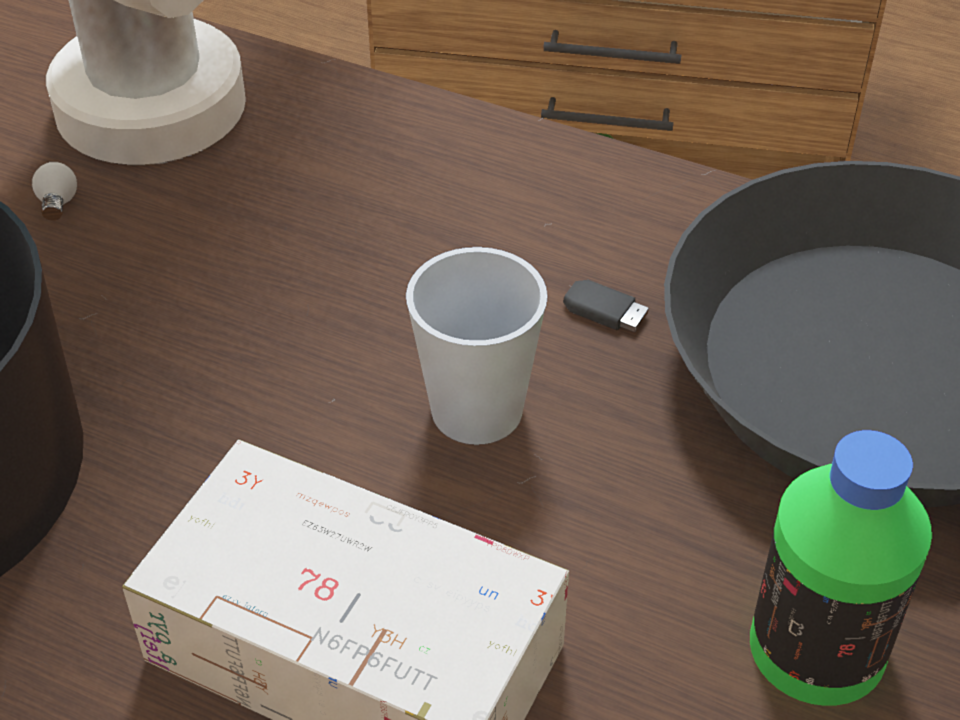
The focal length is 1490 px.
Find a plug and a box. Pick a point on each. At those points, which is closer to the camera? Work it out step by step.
Plug: at (604, 305), depth ≈ 82.4 cm
Box: at (342, 602), depth ≈ 62.8 cm
Comparison: 62.8 < 82.4
Closer: box
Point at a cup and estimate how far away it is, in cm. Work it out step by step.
Position in the image: (476, 310)
Opposite edges: (446, 435), (487, 248)
Size in the image = √((487 − 446)² + (435 − 248)²) = 191 px
Physical size ≈ 9.9 cm
Depth = focal length × physical size ÷ size in the image = 1490 × 9.9 ÷ 191 = 77.2 cm
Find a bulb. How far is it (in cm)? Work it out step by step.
Position in the image: (54, 188)
Opposite edges: (47, 163), (62, 206)
Size in the image = √((62 − 47)² + (206 − 163)²) = 46 px
Physical size ≈ 2.8 cm
Depth = focal length × physical size ÷ size in the image = 1490 × 2.8 ÷ 46 = 90.7 cm
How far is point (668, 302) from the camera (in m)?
0.774
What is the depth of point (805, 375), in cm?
79.4
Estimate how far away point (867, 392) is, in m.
0.786
